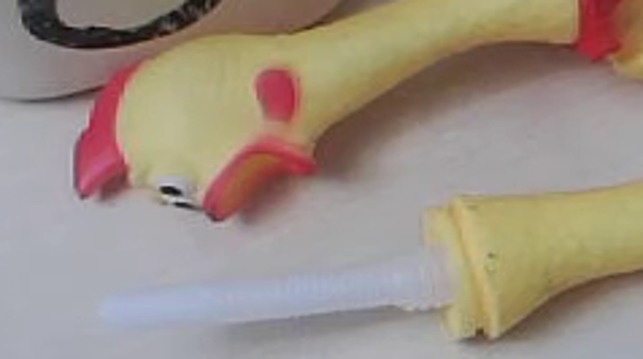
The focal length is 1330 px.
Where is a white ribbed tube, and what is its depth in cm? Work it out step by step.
Pixel: (409, 284)
Endpoints: (105, 302), (453, 277)
Size in pixels = sqrt((453 - 105)^2 + (302 - 277)^2) = 349 px
True size ≈ 9.6 cm
Depth = focal length * true size / size in pixels = 1330 * 9.6 / 349 = 36.6 cm
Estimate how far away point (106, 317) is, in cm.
37.0
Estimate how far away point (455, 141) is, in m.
0.413
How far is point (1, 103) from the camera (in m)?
0.427
